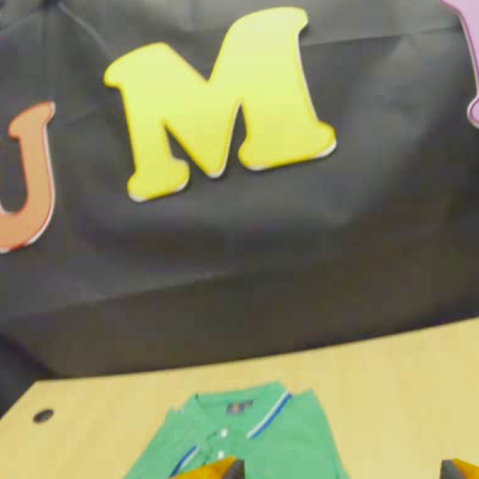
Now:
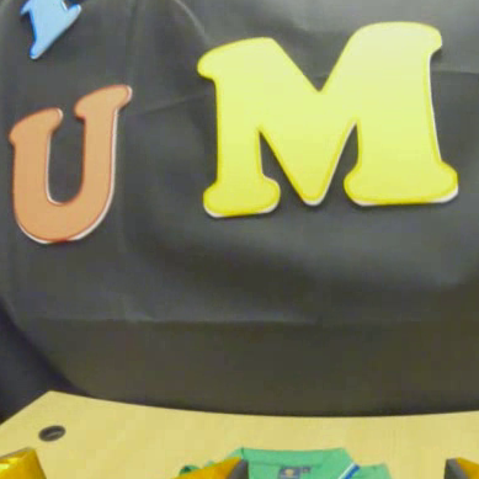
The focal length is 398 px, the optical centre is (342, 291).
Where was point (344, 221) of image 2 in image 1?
[244, 185]
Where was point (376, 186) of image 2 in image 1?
[265, 152]
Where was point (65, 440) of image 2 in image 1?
[54, 420]
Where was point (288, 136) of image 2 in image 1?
[187, 123]
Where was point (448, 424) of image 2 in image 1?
[370, 350]
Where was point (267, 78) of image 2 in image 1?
[163, 77]
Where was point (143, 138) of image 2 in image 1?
[71, 145]
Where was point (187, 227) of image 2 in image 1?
[119, 213]
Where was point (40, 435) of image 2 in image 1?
[33, 420]
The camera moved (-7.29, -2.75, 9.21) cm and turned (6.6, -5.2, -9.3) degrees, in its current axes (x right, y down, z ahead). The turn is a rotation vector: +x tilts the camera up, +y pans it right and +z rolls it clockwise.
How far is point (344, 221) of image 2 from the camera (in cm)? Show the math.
Match in image 1: (244, 185)
Lens distortion: too large to triangulate
Estimated depth ~ 51.3 cm
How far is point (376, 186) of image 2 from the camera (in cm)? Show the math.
Match in image 1: (265, 152)
Lens distortion: too large to triangulate
Estimated depth ~ 49.8 cm
